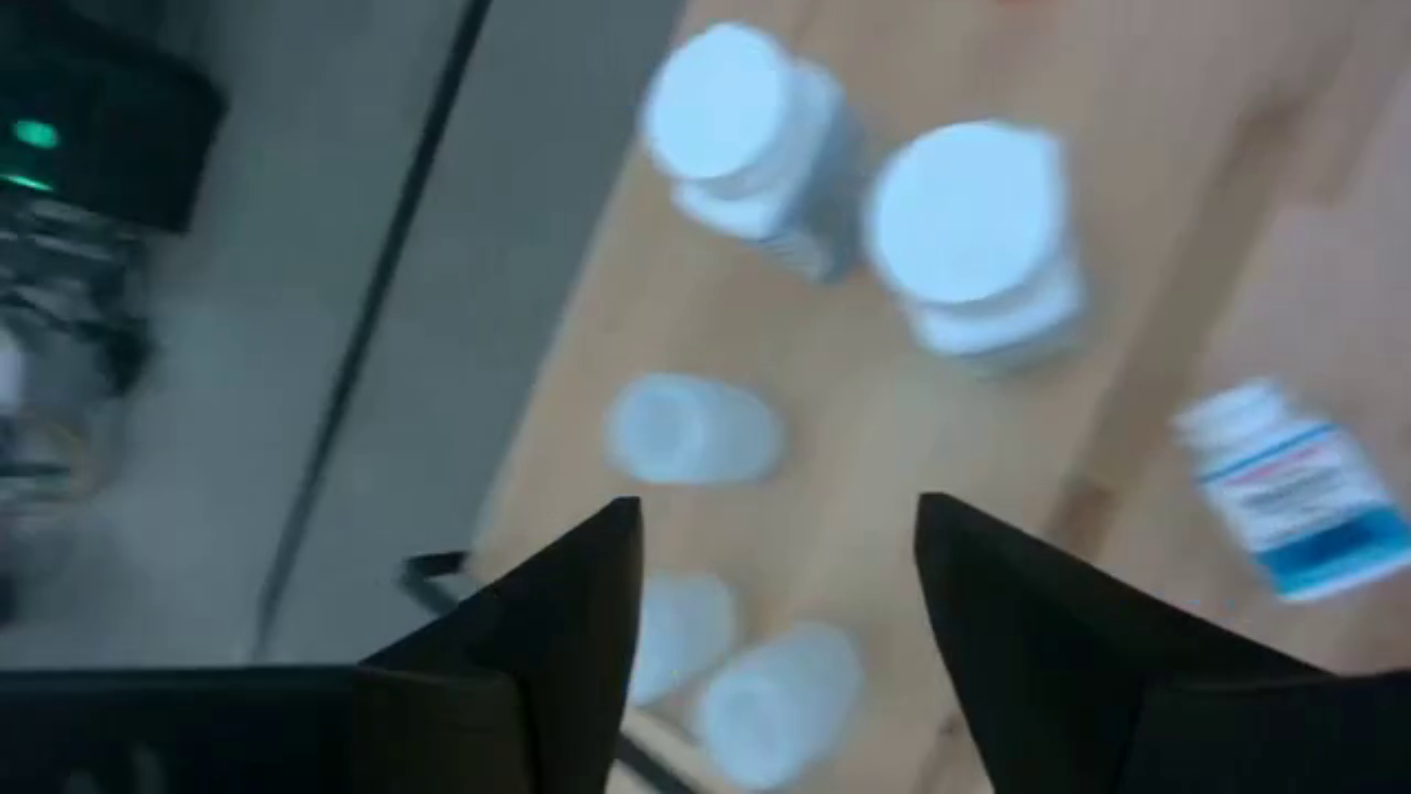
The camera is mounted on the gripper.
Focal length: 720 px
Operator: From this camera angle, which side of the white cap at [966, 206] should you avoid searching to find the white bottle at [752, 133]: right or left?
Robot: right
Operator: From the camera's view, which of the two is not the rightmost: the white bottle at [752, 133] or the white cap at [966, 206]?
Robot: the white bottle
